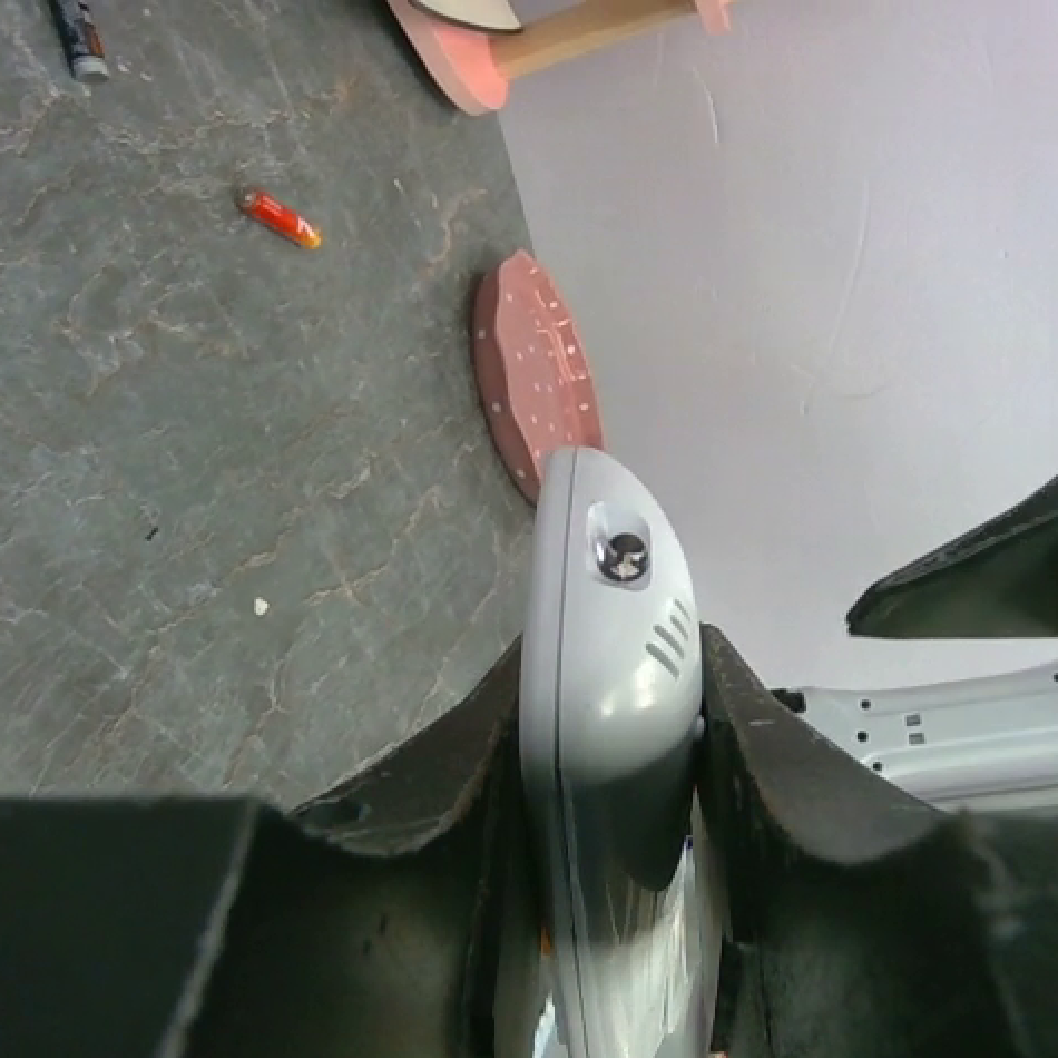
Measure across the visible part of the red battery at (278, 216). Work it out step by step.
Physical size: about 4.2 cm
Opposite edges: (237, 193), (322, 242)
Size in pixels = sqrt((322 - 237)^2 + (242 - 193)^2) = 98 px
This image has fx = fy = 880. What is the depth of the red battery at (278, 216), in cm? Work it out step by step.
Distance from the camera = focal length * physical size / size in pixels = 880 * 4.2 / 98 = 37.7 cm
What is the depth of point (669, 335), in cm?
76.1
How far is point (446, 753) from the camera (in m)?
0.091
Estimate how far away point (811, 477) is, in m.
0.783
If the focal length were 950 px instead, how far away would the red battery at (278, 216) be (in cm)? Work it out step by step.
Distance from the camera = focal length * physical size / size in pixels = 950 * 4.2 / 98 = 40.7 cm
